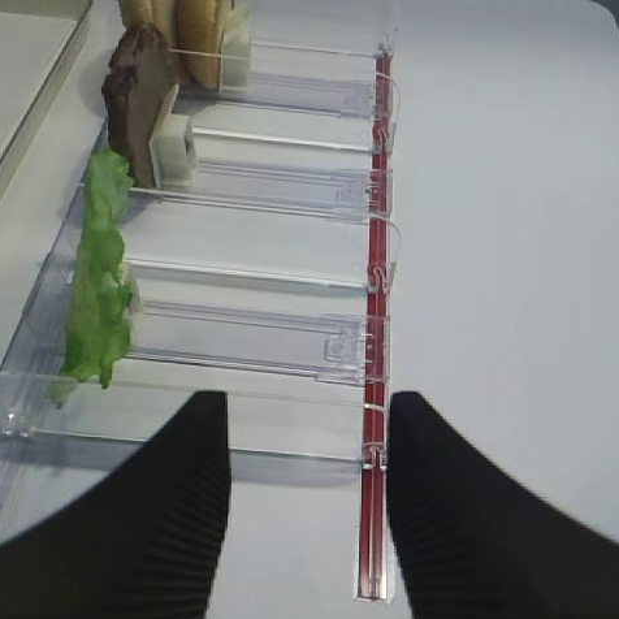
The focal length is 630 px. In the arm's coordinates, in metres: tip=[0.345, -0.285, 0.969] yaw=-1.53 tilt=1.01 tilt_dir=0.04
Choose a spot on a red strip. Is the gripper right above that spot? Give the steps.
Red strip: pixel (377, 338)
Spot straight below the gripper: (304, 601)
Offset right in the picture ≈ 0.038 m
Offset up in the picture ≈ 0.129 m
Picture right, in the arm's axes = (cos(yaw), sin(yaw)) = (cos(-1.53), sin(-1.53)) = (0.041, -0.999)
Picture up, in the arm's axes = (-sin(yaw), cos(yaw)) = (0.999, 0.041)
Move = offset right × picture right + offset up × picture up = 0.038 × (0.041, -0.999) + 0.129 × (0.999, 0.041) = (0.130, -0.033) m
New position = tip + move = (0.345, -0.285) + (0.130, -0.033) = (0.475, -0.318) m
Distance to move = √(0.130² + (-0.033)²) = 0.134 m
Lined up (within 0.02 m)? 0.134 ≥ 0.02, so no
